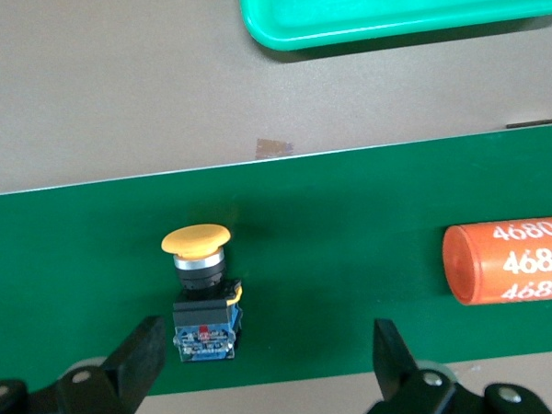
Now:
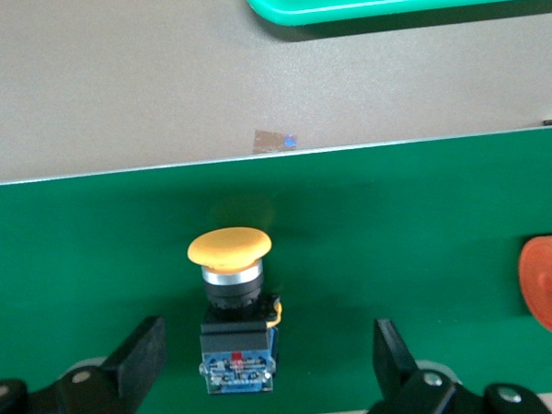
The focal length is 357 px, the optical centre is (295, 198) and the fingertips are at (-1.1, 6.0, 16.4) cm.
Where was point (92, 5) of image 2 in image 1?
[117, 36]
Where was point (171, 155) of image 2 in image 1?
[185, 162]
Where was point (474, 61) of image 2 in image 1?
[444, 75]
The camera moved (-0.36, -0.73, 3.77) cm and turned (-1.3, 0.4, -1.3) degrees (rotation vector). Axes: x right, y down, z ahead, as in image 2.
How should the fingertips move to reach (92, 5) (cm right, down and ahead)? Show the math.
Match in image 1: (117, 36)
Lens distortion: small
Without the rotation = (117, 36) rotated by (1.3, -0.4, 1.3) degrees = (116, 21)
Parallax in x = 116 - 92 = 24 px
Pixels from centre = 116 - 295 = -179 px
Depth = (focal length * move right - pixels from centre * move ahead) / parallax = (357 * (-0.36) - (-179) * 3.77) / 24 = (-128.52 - (-674.83)) / 24 = 546.31 / 24 = 22.8 cm
Right of the camera ≈ -13.2 cm
Down from the camera ≈ -12.5 cm
Offset = (right, down, depth) - fingertips = (-13.2, -12.5, 22.8) - (-1.1, 6.0, 16.4) = (-12.1, -18.5, 6.4) cm
Between the fingers? no
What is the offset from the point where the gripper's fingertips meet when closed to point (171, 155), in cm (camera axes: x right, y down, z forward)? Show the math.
Match in image 1: (185, 162)
Lens distortion: small
Without the rotation = (185, 162) rotated by (1.3, -0.4, 1.3) degrees = (183, 151)
Parallax in x = 183 - 171 = 12 px
Pixels from centre = 183 - 295 = -112 px
Depth = (focal length * move right - pixels from centre * move ahead) / parallax = (357 * (-0.36) - (-112) * 3.77) / 12 = (-128.52 - (-422.24)) / 12 = 293.72 / 12 = 24.5 cm
Right of the camera = (x - centre x) * depth / focal length = (171 - 295) * 24.5 / 357 = -8.5 cm
Down from the camera = (y - centre y) * depth / focal length = (155 - 198) * 24.5 / 357 = -3.0 cm
Offset = (right, down, depth) - fingertips = (-8.5, -3.0, 24.5) - (-1.1, 6.0, 16.4) = (-7.4, -9.0, 8.1) cm
Between the fingers? no
